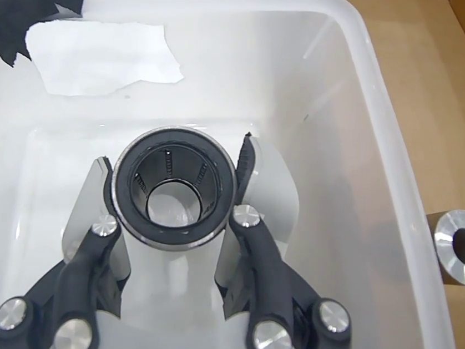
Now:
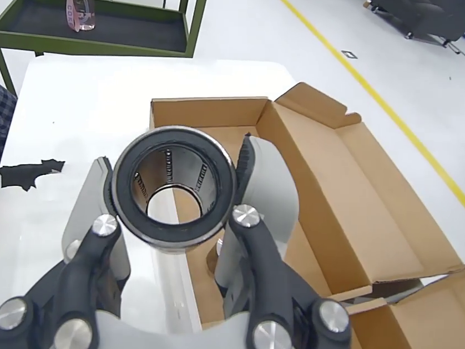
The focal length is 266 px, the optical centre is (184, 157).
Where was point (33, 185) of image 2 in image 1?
[22, 52]
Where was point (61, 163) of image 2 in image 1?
out of view
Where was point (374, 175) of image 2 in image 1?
out of view
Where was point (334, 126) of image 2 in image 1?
out of view
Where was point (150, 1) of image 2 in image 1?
out of view
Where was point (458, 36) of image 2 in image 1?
out of view
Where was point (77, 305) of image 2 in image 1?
on the gripper
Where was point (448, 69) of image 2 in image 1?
out of view
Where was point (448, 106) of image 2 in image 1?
out of view
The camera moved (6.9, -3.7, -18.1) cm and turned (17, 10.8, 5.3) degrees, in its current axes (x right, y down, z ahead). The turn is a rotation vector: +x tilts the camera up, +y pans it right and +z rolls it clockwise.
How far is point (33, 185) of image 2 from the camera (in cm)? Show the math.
Match in image 1: (22, 52)
Lens distortion: small
Corrected for the turn = (22, 52) rotated by (-17, -10.8, -5.3) degrees = (-49, 146)
Shift in x = -49 - 33 = -82 px
Pixels from centre = -49 - 184 = -233 px
Depth = (focal length * move right - pixels from centre * move ahead) / shift = (266 * 6.9 - (-233) * (-18.1)) / (-82) = (1835.4 - 4217.3) / (-82) = -2381.9 / (-82) = 29.0 cm
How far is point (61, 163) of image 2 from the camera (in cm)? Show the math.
Match in image 1: out of view, so can't triangulate
Depth ≈ 28.5 cm
